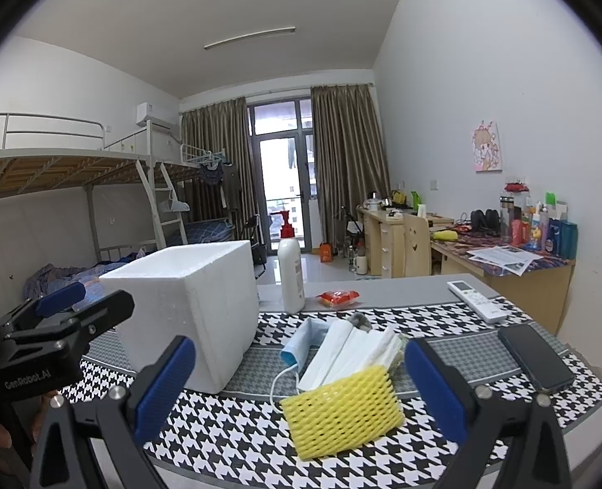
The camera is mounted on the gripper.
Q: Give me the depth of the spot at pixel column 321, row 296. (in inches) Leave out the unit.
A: 20.1
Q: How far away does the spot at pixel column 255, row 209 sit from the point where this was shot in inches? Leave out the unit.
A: 156.0
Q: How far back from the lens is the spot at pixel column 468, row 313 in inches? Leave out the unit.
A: 15.2
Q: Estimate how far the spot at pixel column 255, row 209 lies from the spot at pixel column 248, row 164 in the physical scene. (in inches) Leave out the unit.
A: 28.7
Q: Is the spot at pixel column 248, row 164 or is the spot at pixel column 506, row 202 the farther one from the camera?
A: spot at pixel column 248, row 164
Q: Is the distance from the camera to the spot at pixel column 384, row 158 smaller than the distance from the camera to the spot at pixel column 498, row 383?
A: No
